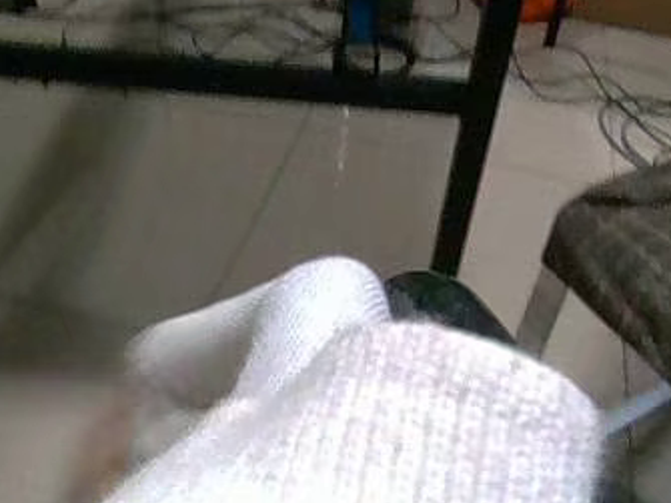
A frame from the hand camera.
(1) How far away does the surface at <473, 103> sit from the point where this was shot? Use cm. Round it.
Solution: Roughly 59 centimetres.
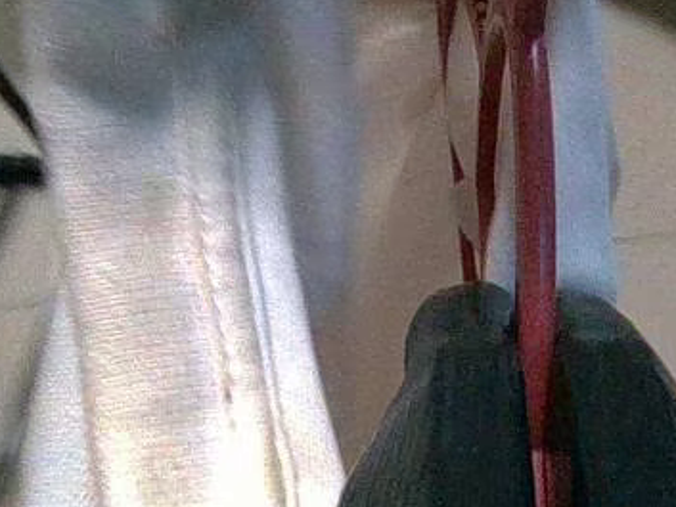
(2) How far away does the surface at <533, 406> sit from the point where this was shot? Use cm. Round it.
Solution: Roughly 8 centimetres.
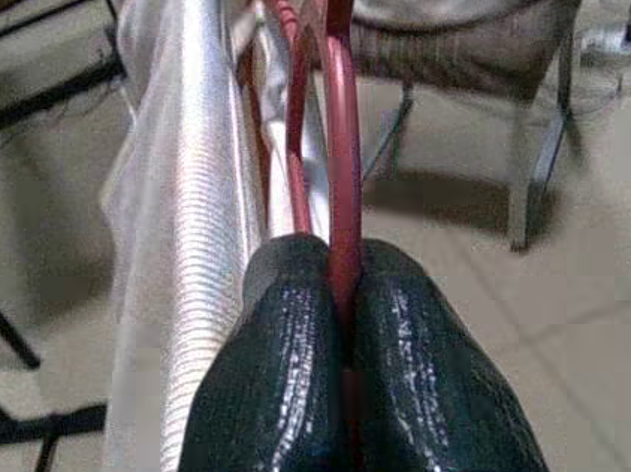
(3) How far away does the surface at <192, 290> sit from the point where this was shot? Use cm. Round it.
Solution: Roughly 11 centimetres.
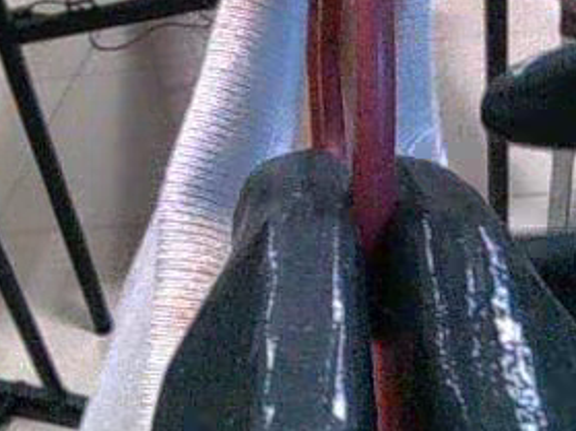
(4) How far away does the surface at <372, 203> sit from the point where this was shot? Use cm. Round it.
Solution: Roughly 8 centimetres.
